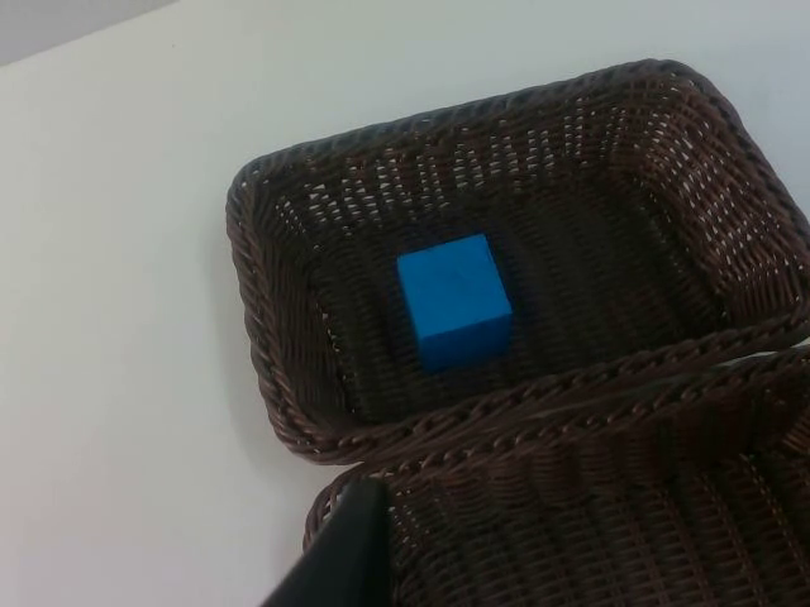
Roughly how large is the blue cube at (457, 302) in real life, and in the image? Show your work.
Real size ≈ 6.9 cm
Edge pixels: (442, 244), (473, 363)
Apparent size = √((473 − 442)² + (363 − 244)²) = 123 px
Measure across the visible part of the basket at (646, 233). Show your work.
Real size ≈ 29.4 cm
Edge pixels: (247, 329), (782, 185)
Apparent size = √((782 − 247)² + (329 − 185)²) = 554 px
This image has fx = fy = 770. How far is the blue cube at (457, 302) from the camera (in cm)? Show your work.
Distance from the camera = focal length × real size ÷ apparent size = 770 × 6.9 ÷ 123 = 43.2 cm
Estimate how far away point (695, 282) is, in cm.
45.7
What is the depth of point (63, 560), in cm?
40.5
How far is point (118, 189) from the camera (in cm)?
52.0
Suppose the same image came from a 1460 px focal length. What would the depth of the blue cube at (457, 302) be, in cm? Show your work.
Distance from the camera = focal length × real size ÷ apparent size = 1460 × 6.9 ÷ 123 = 81.9 cm
